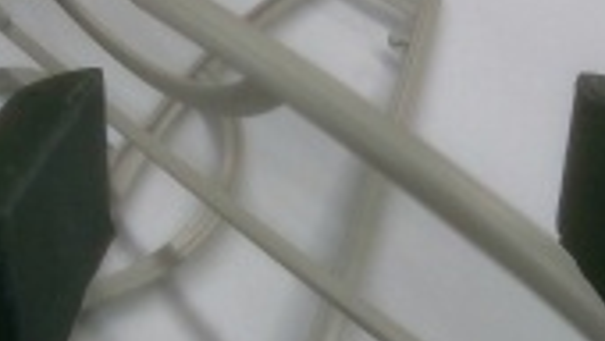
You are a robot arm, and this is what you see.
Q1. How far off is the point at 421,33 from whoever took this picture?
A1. 36.8 cm.

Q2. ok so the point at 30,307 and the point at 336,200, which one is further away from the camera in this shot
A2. The point at 336,200.

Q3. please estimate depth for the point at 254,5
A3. 38.4 cm.

